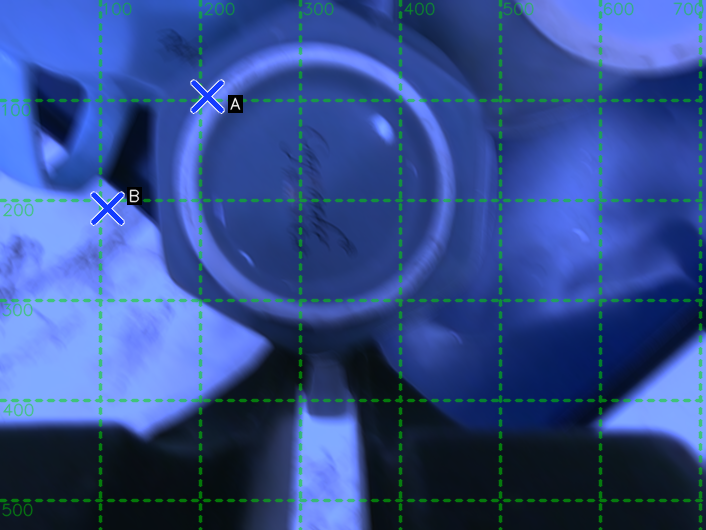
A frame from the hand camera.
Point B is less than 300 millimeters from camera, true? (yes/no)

yes

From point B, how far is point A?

137 millimeters

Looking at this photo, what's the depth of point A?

82 millimeters

